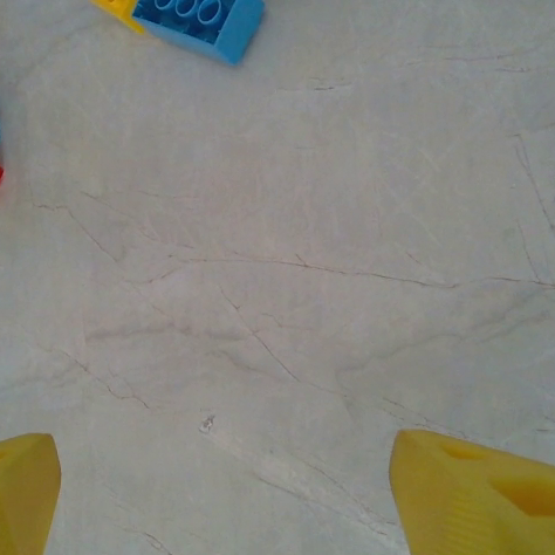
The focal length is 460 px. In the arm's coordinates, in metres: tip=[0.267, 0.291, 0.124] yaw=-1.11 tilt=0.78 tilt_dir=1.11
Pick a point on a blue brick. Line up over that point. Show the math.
Blue brick: pixel (198, 21)
Spot straight below the gripper: (362, 398)
Gap right in the picture ≈ -0.066 m
Gap up in the picture ≈ 0.182 m
Picture right, in the arm's axes = (cos(yaw), sin(yaw)) = (cos(-1.11), sin(-1.11)) = (0.445, -0.896)
Picture up, in the arm's axes = (-sin(yaw), cos(yaw)) = (0.896, 0.445)
Move = gap right × picture right + gap up × picture up = -0.066 × (0.445, -0.896) + 0.182 × (0.896, 0.445) = (0.134, 0.140) m
New position = tip + move = (0.267, 0.291) + (0.134, 0.140) = (0.401, 0.431) m
Distance to move = √(0.134² + 0.140²) = 0.194 m
Lined up before the move (within 0.02 m)? 0.194 ≥ 0.02, so no
